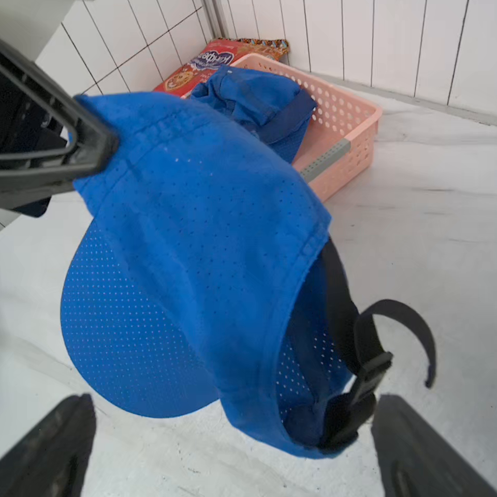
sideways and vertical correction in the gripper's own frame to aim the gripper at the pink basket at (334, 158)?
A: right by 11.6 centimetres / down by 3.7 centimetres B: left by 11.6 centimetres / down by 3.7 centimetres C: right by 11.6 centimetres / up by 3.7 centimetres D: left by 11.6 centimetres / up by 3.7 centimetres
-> A
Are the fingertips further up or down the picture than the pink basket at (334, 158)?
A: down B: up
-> A
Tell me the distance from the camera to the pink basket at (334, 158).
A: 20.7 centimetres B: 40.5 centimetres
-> B
